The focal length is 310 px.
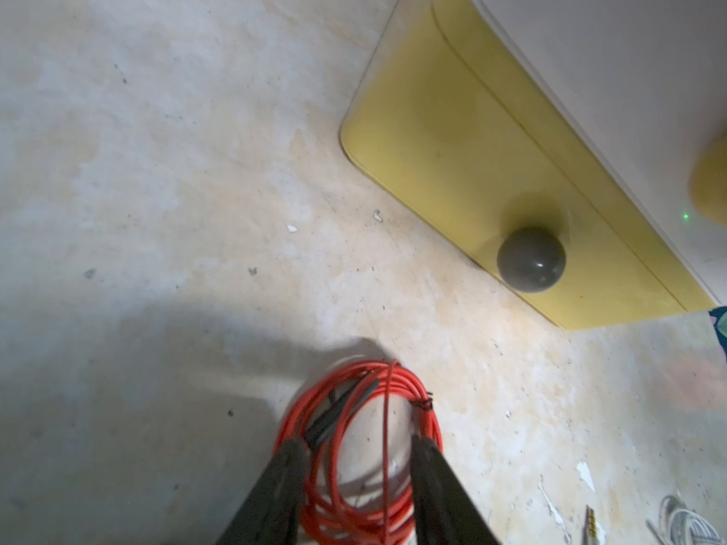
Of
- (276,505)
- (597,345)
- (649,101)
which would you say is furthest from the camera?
(597,345)

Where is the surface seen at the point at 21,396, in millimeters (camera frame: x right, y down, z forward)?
(-82, 28, 74)

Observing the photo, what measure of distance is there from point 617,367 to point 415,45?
0.279 metres

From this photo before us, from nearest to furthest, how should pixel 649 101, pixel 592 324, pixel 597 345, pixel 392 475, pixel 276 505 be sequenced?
pixel 276 505, pixel 649 101, pixel 392 475, pixel 592 324, pixel 597 345

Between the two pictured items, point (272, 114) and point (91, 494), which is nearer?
point (91, 494)

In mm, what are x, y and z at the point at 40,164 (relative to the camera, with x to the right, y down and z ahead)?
(-92, -29, 89)

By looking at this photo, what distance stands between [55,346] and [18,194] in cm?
4.0

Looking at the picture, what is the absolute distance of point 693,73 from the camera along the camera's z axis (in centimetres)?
8.7

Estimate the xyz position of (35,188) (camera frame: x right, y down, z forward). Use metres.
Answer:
(-0.091, -0.022, 0.087)

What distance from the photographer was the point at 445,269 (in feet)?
0.561

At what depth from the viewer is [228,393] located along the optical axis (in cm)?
9.8

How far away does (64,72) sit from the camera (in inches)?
3.91

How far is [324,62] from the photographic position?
0.167 meters

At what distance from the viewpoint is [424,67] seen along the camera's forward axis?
0.356 ft

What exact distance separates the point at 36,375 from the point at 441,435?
0.132 m

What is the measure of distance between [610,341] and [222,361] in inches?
11.79

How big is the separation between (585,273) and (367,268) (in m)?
0.114

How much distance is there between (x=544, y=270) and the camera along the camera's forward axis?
0.451 feet

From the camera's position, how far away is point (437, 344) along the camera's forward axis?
152 millimetres

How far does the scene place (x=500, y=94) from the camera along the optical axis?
0.352ft

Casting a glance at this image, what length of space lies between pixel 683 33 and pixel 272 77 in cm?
14.1

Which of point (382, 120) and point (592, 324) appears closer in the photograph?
point (382, 120)

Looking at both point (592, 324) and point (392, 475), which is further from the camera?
point (592, 324)
